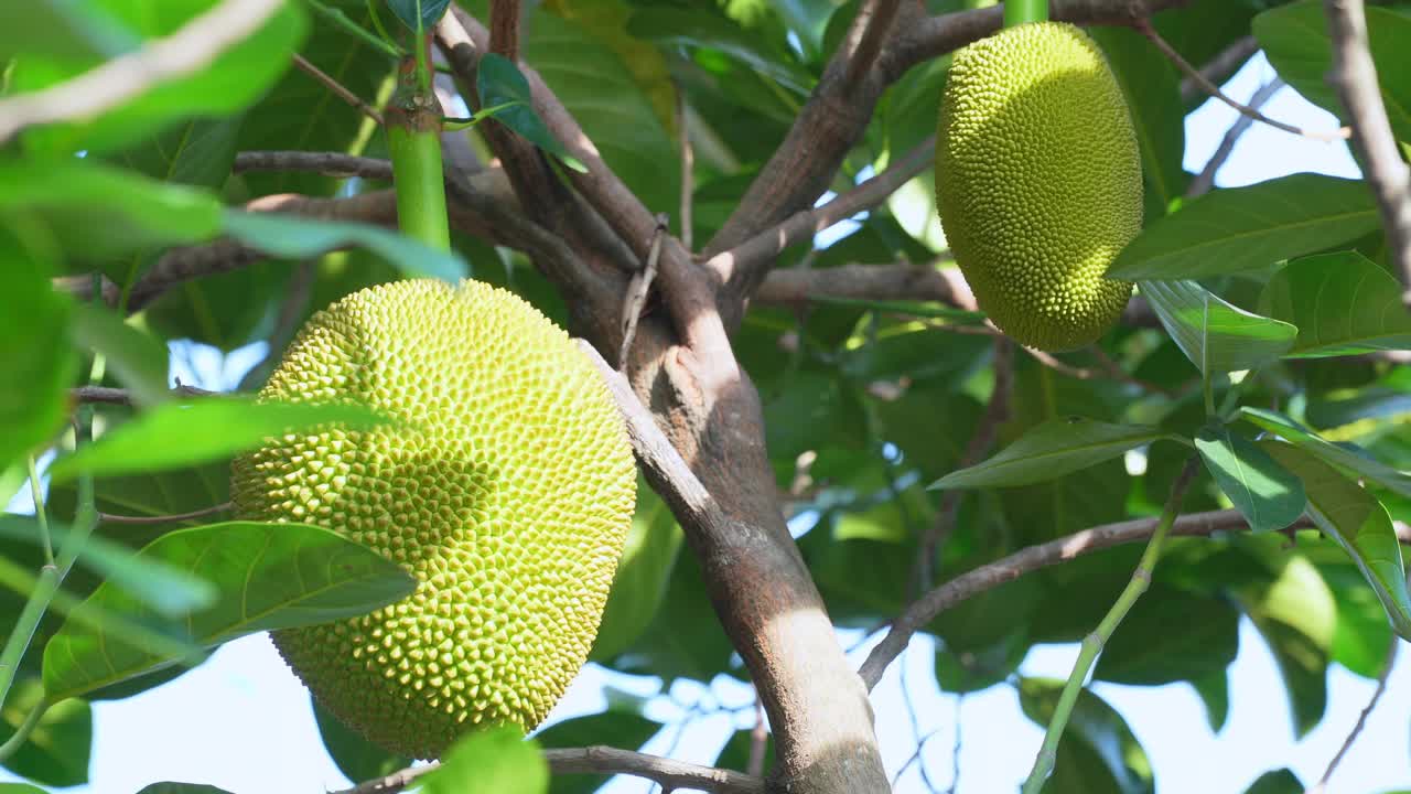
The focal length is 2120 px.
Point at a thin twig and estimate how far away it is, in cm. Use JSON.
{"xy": [1041, 561], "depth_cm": 163.6}
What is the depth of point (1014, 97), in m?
1.696
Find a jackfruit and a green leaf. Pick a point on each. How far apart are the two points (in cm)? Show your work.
Jackfruit: pixel (452, 505), depth: about 135.2 cm
Green leaf: pixel (241, 603), depth: about 129.2 cm
Offset in the image plane: about 13.4 cm
Depth offset = 135.2 - 129.2 = 6.0 cm
Straight-line distance = sqrt(offset in the image plane^2 + depth offset^2) = sqrt(13.4^2 + 6.0^2) = 14.7 cm
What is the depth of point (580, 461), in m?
1.420
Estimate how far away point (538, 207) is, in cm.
174.4
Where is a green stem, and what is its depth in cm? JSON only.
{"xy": [1105, 632], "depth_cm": 151.2}
